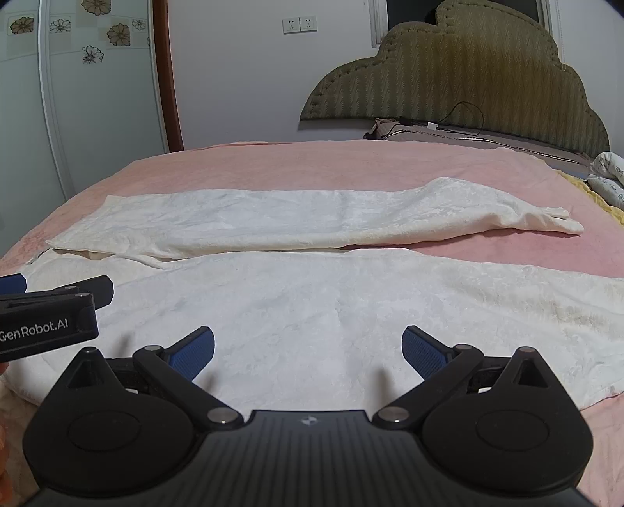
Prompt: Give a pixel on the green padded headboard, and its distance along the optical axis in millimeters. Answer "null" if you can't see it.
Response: 468,66, 997 mm

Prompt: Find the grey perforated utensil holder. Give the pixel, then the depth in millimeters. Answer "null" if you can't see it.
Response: null

